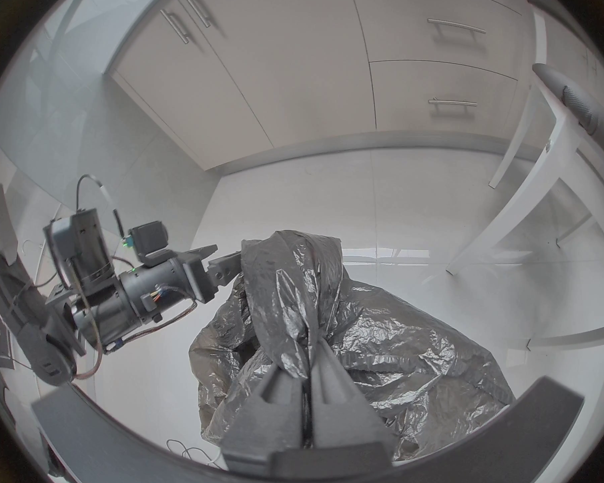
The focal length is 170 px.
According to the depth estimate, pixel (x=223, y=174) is 88 centimetres from the camera.
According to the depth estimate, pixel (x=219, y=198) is 80 centimetres from the camera.
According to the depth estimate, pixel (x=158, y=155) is 54 centimetres from the camera.
